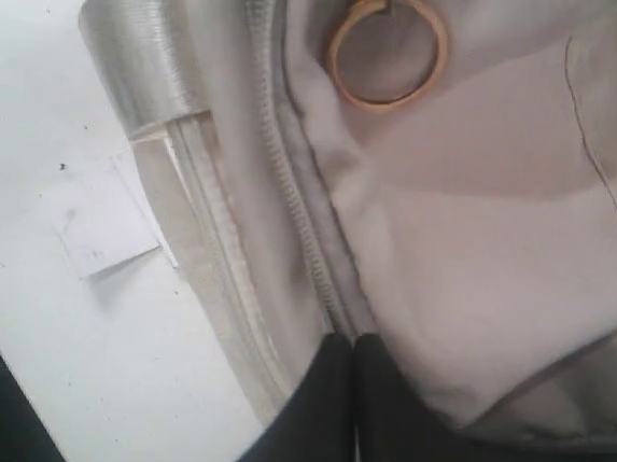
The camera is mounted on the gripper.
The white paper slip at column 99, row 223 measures forty-three millimetres across.
